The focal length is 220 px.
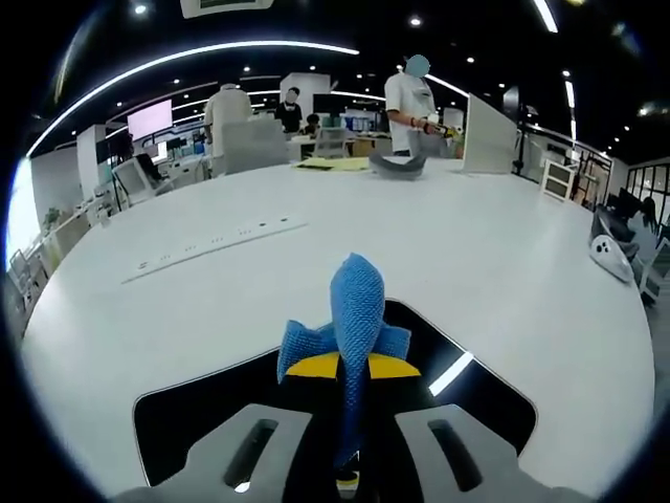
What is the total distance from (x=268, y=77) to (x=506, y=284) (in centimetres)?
657.7

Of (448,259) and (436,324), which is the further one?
(448,259)

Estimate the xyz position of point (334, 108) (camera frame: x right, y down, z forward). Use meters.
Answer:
(-0.221, -2.569, 3.210)

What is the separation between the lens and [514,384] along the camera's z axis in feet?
0.337

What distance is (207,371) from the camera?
0.370 feet

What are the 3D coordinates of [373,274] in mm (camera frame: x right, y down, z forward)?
(15, 9, 124)

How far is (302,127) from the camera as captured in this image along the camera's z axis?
3.654 meters

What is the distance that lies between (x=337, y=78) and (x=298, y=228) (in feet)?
21.088

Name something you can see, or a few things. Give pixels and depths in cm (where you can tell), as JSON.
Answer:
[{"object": "white upright panel", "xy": [488, 136], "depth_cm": 78.1}, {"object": "white table", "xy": [314, 252], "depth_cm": 24.8}, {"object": "mirror", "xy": [199, 414]}, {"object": "blue cleaning cloth", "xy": [357, 306], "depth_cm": 11.0}, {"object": "flat white strip", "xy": [215, 246], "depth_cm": 25.7}]

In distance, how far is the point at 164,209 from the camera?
1.405 feet

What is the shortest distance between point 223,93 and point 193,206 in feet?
5.752

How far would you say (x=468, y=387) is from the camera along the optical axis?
105 millimetres

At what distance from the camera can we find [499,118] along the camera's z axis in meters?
0.777

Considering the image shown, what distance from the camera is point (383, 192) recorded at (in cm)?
45.9

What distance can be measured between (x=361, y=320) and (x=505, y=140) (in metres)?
1.376

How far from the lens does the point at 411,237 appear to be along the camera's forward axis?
0.281m

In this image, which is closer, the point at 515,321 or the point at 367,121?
the point at 515,321

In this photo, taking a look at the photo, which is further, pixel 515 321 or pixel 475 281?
pixel 475 281
